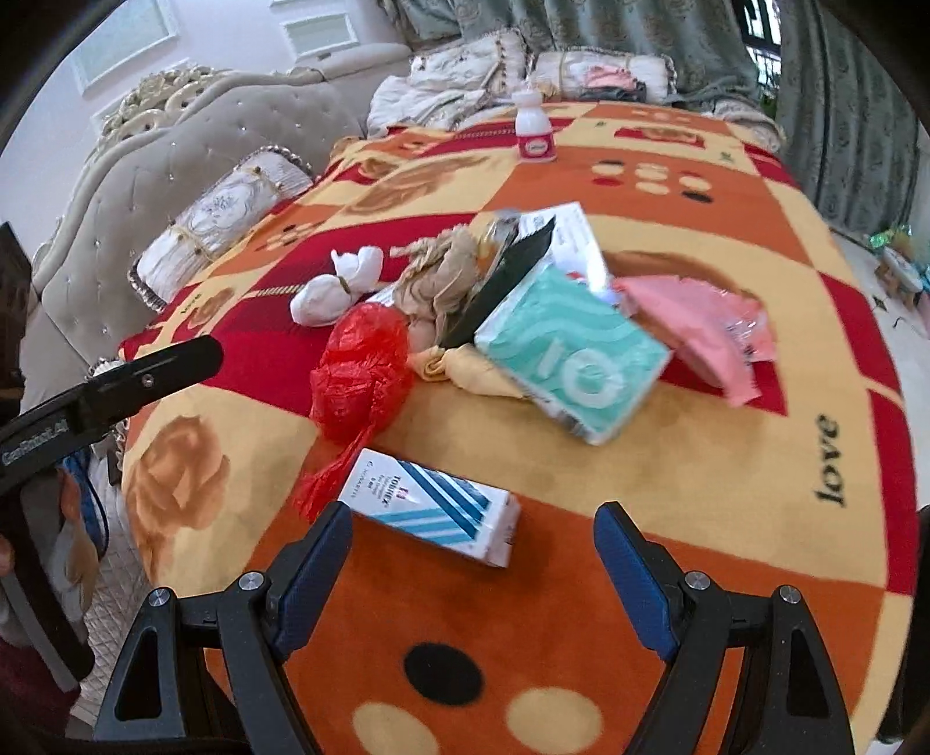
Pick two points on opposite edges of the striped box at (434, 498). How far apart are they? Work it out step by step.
Real span ≈ 2.7 cm
Edges: (420, 539), (445, 472)
Span in pixels = √((445 − 420)² + (539 − 472)²) = 72 px
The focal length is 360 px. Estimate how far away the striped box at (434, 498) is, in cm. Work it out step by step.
Depth = focal length × real span / span in pixels = 360 × 2.7 / 72 = 13.5 cm
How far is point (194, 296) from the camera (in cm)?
57.7
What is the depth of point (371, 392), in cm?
16.4
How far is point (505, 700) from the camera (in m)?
0.111
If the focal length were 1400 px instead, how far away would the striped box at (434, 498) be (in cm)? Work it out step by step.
Depth = focal length × real span / span in pixels = 1400 × 2.7 / 72 = 52.5 cm
